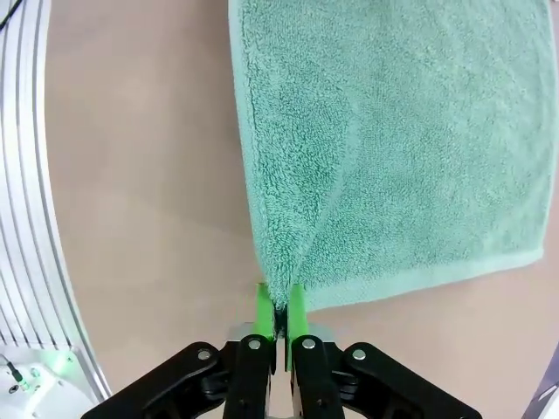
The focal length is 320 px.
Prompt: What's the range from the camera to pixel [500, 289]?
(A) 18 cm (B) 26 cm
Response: (B)

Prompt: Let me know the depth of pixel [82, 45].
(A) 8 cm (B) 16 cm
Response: (B)

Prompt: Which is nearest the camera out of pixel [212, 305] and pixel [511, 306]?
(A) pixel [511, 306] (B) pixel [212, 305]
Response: (B)

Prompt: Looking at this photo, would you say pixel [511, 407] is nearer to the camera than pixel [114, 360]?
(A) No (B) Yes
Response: (A)

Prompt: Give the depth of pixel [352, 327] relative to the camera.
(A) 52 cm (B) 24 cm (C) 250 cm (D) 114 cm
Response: (B)

